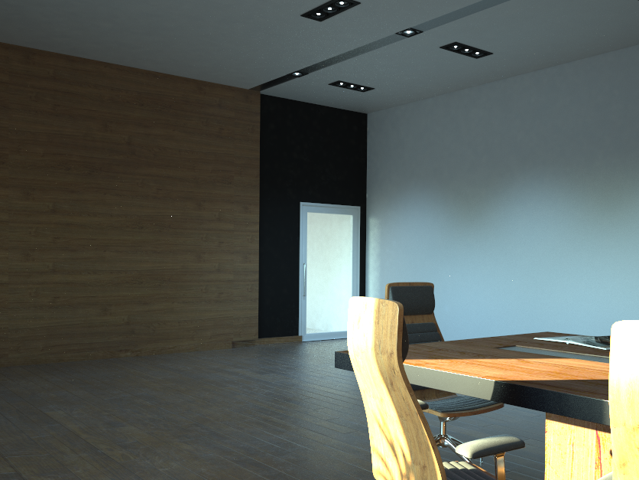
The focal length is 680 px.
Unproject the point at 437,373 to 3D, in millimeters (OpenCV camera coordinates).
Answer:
(495, 561, 2802)

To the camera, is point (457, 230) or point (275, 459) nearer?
point (275, 459)

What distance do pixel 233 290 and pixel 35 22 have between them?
4.20 metres

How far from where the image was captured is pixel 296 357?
8722 mm

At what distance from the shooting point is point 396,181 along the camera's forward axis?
423 inches

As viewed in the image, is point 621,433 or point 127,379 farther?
point 127,379

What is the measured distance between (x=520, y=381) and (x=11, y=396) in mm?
5173

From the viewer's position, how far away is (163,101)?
9133 millimetres

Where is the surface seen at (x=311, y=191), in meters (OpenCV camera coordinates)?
(-0.12, -0.76, 10.65)

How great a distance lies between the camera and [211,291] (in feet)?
31.1

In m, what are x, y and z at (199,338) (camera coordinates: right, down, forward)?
(-1.65, 1.36, 9.35)

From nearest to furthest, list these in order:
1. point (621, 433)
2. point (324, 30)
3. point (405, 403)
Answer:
point (621, 433)
point (405, 403)
point (324, 30)

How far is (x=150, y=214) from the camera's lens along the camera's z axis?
29.5 feet

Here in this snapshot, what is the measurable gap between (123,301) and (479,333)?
478 centimetres

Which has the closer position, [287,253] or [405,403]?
[405,403]

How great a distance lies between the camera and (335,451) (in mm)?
4402

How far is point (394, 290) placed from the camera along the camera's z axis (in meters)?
4.18

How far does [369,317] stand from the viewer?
2345 mm

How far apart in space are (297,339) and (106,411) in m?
5.03

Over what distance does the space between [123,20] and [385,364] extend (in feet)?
19.9

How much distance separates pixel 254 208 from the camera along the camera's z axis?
32.5ft

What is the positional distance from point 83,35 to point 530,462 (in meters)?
6.42

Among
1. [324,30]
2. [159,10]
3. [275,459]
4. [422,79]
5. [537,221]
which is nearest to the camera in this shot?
[275,459]
